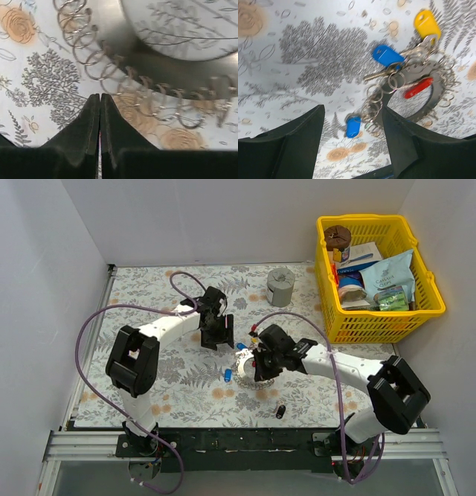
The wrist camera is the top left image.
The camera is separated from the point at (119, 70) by 0.191 metres.
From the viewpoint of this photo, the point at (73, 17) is 0.184 metres away.
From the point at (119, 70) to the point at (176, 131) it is 0.058 metres.
